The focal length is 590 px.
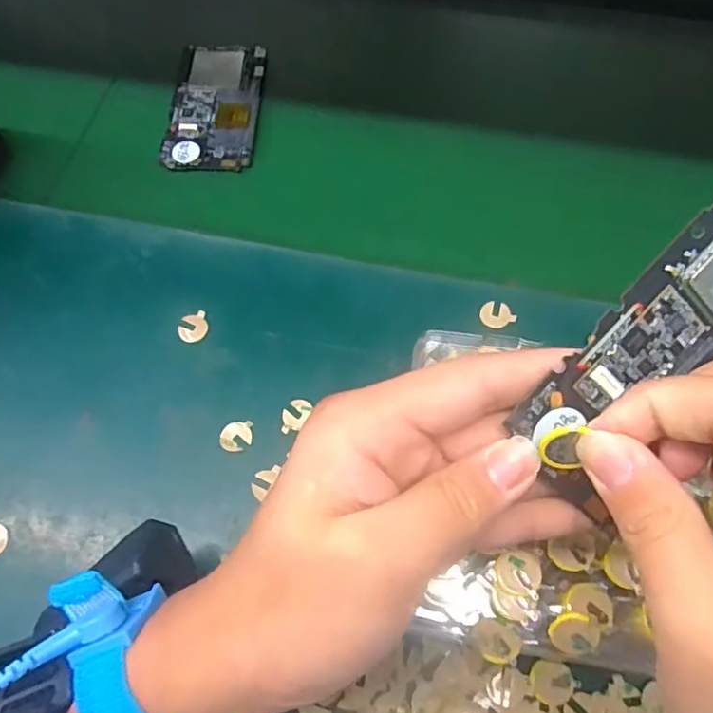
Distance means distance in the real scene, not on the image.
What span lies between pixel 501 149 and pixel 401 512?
18.59 inches

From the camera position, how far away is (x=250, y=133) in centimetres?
44.0

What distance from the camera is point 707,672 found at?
149mm

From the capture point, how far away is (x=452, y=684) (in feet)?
0.892

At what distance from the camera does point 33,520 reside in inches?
12.51

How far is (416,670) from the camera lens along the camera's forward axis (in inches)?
10.84

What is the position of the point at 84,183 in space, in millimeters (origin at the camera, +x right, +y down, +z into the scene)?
(-214, -135, 465)

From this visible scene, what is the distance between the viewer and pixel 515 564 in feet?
0.836

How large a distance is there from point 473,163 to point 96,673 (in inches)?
20.06

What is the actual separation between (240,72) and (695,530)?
1.464 ft

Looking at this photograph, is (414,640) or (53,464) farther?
(53,464)

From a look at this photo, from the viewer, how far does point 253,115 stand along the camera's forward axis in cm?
44.4

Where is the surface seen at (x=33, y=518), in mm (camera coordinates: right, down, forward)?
(-176, 89, 318)

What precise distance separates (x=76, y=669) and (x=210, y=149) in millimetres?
348

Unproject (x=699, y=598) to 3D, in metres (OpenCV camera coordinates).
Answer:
(0.091, 0.064, 0.156)

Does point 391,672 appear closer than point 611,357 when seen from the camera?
No

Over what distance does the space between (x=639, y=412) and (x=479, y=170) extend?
43.3 centimetres

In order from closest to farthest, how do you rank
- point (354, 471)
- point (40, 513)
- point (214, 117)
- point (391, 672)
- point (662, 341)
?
point (354, 471) → point (662, 341) → point (391, 672) → point (40, 513) → point (214, 117)

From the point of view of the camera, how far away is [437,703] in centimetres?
26.8

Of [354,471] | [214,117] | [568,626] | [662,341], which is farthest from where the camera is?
[214,117]

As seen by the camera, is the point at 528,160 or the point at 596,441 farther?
the point at 528,160

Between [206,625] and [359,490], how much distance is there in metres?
0.067

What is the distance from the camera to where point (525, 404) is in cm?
19.4
